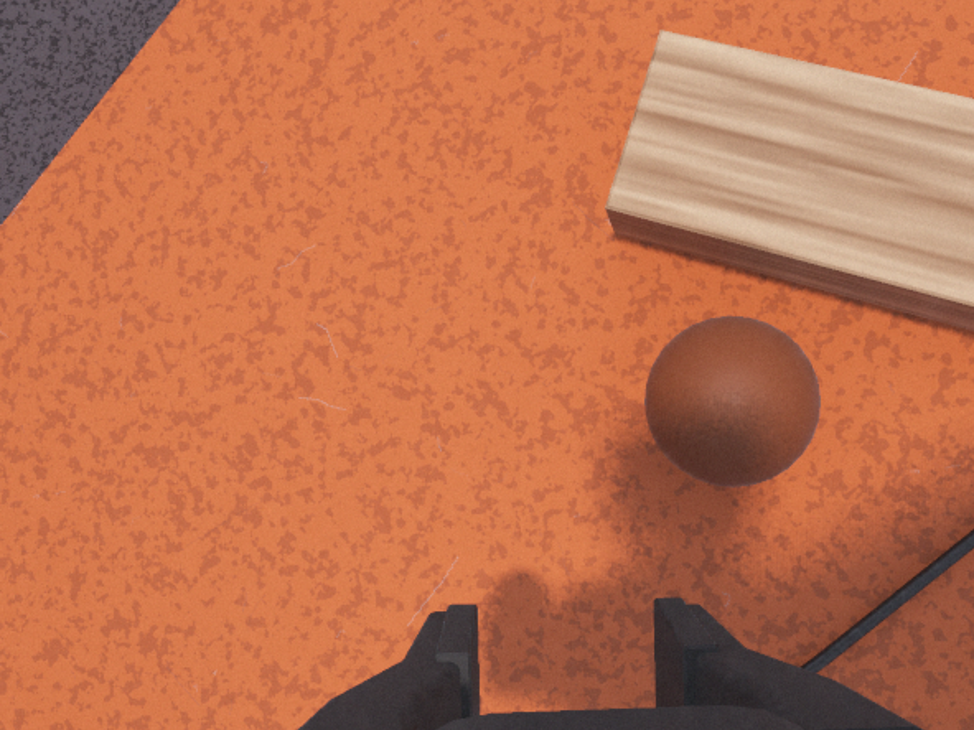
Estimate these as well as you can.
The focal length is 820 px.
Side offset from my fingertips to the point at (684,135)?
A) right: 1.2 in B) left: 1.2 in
A
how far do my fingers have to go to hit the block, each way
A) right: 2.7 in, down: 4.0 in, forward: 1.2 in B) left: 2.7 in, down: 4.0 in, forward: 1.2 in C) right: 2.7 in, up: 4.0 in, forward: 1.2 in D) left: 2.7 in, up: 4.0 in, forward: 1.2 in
C
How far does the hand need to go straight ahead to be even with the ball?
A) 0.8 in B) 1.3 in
A
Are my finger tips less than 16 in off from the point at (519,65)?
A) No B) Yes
B
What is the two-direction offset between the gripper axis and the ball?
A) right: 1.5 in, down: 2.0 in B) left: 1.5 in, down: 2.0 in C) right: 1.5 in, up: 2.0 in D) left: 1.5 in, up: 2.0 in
C
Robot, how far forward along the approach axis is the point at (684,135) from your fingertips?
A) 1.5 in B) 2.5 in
A
